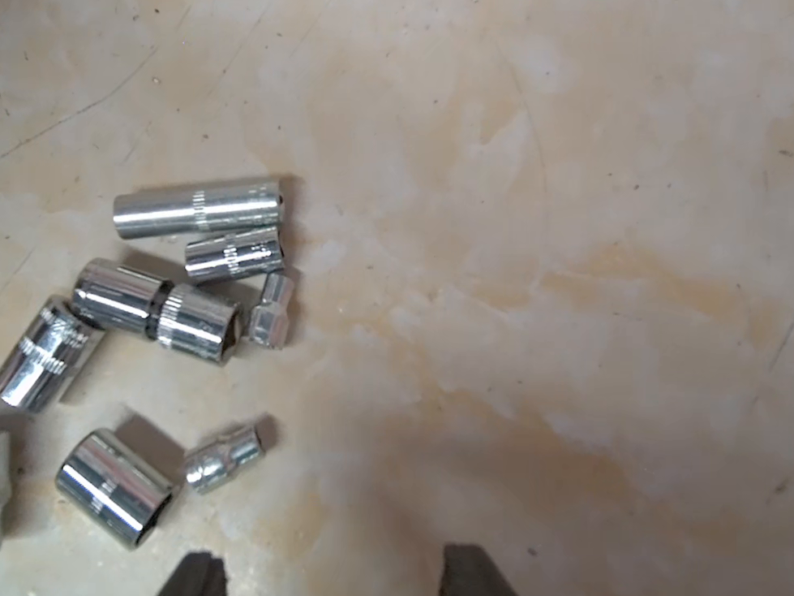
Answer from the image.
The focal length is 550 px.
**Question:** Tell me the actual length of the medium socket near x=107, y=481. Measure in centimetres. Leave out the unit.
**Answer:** 2.7

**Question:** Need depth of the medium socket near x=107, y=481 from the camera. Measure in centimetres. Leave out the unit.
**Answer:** 14.0

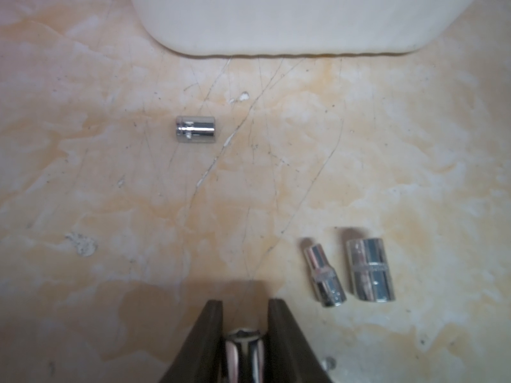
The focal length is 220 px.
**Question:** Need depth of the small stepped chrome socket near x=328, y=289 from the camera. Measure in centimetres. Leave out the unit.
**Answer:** 9.8

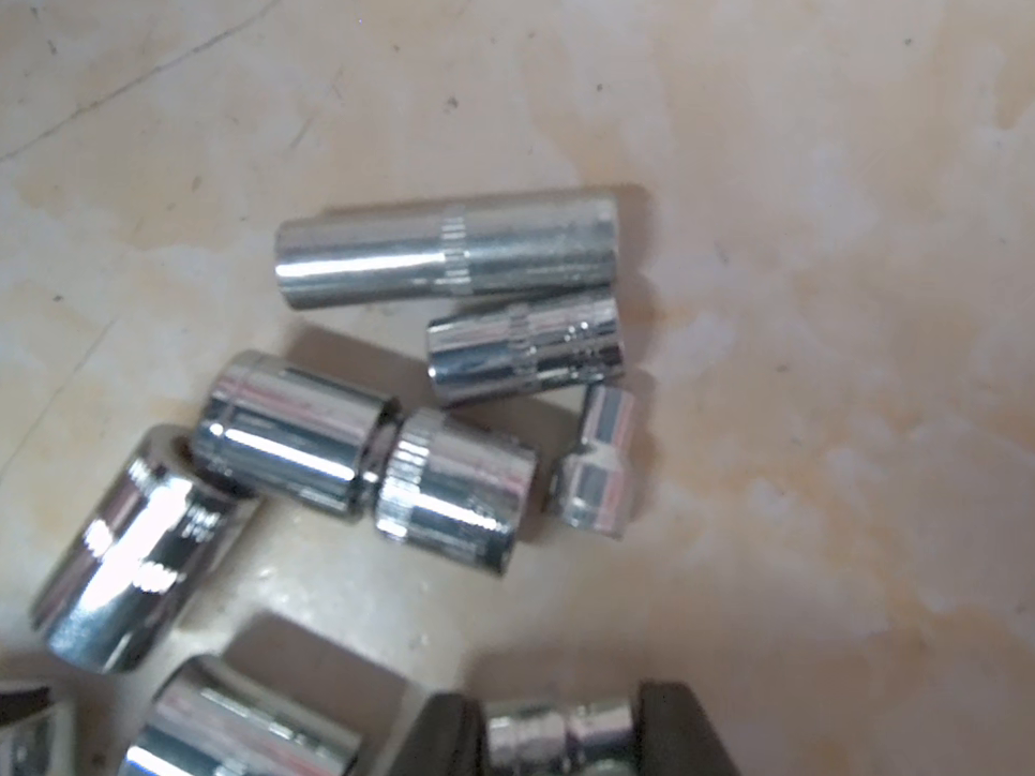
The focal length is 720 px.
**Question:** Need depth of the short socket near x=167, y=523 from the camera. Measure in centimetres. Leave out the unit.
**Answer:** 9.0

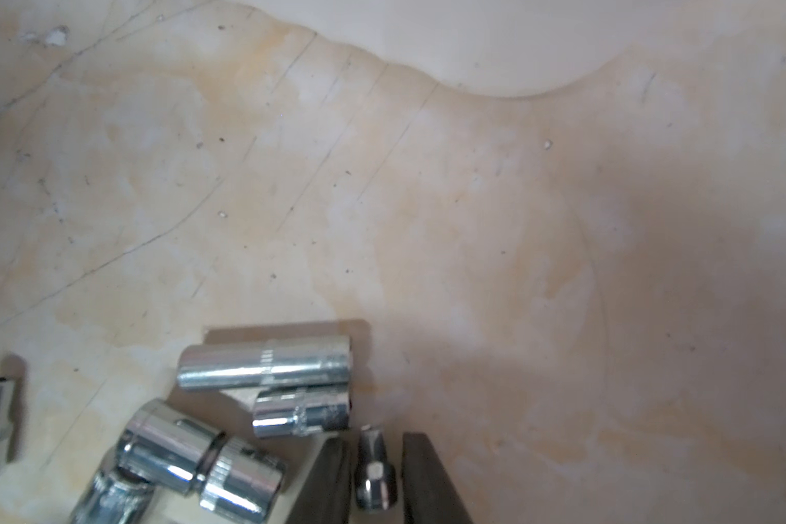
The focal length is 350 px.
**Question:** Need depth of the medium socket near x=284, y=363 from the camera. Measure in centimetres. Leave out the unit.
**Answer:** 9.4

